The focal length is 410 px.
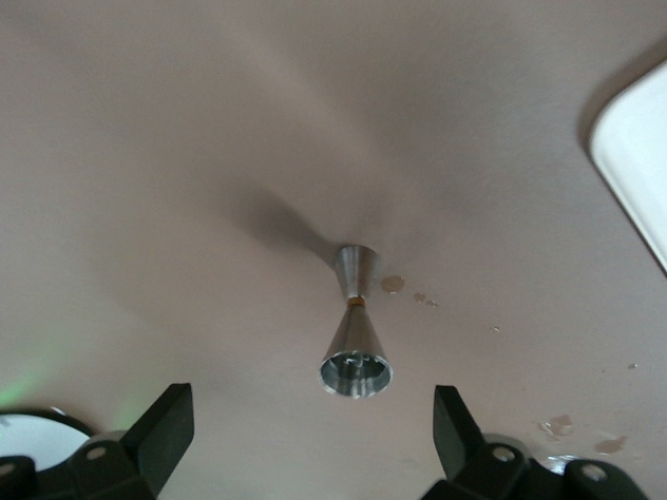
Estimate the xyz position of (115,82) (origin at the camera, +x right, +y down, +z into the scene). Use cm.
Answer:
(-14.0, -10.8, 26.4)

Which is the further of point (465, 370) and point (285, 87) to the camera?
point (465, 370)

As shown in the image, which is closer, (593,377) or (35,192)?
(35,192)

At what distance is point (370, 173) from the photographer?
29.8 centimetres

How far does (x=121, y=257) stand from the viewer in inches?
14.03

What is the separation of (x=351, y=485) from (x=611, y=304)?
0.468 meters

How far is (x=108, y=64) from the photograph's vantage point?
257mm

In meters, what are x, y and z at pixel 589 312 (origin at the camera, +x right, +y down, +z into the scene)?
(0.239, 0.059, 0.376)

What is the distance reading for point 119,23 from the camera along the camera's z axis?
24.3cm

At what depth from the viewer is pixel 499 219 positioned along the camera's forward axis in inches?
12.49

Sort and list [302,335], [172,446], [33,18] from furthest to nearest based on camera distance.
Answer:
[302,335] → [33,18] → [172,446]

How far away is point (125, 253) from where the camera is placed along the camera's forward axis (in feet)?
1.161

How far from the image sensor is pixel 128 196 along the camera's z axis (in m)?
0.318

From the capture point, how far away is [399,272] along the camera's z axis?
0.355m

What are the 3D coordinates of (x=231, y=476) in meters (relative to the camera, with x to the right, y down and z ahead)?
(-0.156, 0.348, 0.623)

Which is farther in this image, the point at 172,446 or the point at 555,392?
the point at 555,392

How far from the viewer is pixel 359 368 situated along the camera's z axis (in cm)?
27.2

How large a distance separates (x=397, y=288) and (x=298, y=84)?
0.192 meters

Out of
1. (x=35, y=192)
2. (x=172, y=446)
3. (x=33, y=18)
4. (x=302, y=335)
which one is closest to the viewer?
(x=172, y=446)

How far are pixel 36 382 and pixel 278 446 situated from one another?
307mm

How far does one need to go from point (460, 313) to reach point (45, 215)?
0.368 meters

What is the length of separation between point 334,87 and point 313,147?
44mm

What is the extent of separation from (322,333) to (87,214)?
0.232 meters
